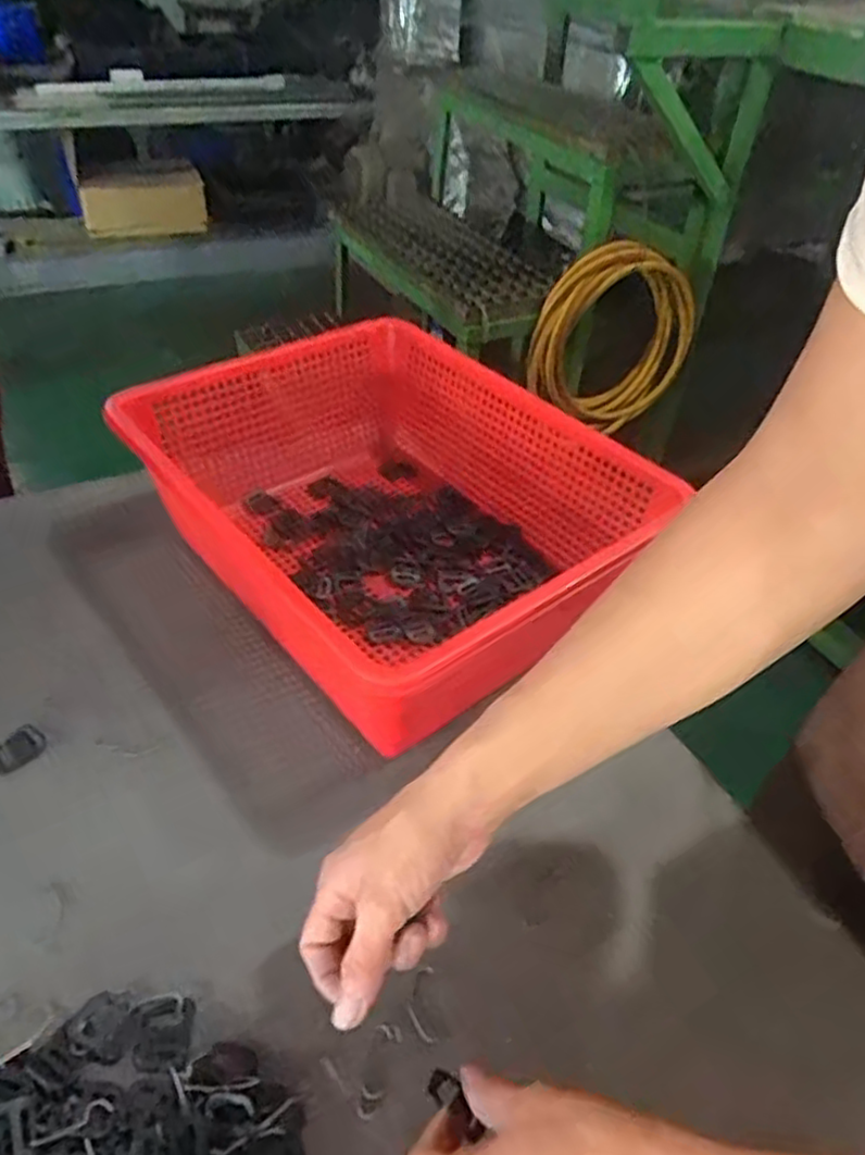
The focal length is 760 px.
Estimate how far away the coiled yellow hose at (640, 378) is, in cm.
145.3
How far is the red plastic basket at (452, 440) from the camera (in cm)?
61.6
